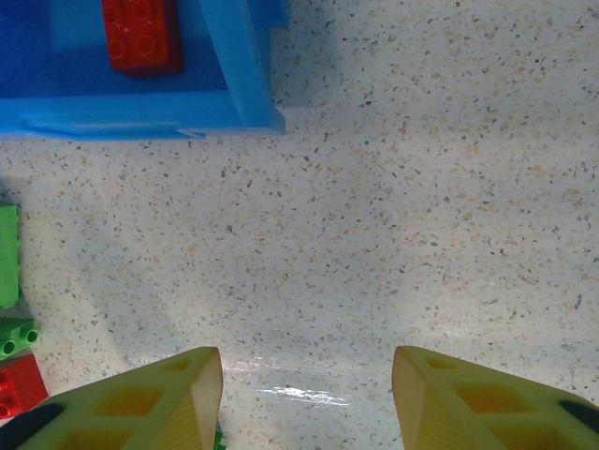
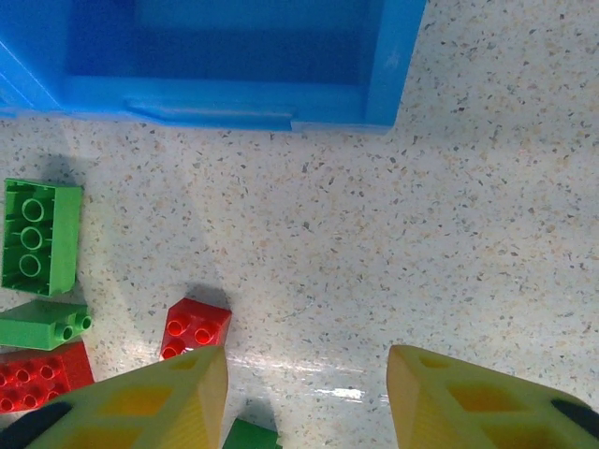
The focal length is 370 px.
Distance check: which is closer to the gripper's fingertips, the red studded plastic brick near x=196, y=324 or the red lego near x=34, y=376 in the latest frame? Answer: the red studded plastic brick
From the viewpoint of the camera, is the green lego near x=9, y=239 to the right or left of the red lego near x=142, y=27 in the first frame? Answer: left
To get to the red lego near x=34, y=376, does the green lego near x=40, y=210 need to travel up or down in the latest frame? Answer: down
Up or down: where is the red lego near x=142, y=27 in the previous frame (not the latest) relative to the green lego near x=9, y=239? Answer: up
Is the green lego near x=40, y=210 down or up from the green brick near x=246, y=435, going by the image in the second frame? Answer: up
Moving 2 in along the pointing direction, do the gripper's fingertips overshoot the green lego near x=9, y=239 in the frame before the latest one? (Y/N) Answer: N
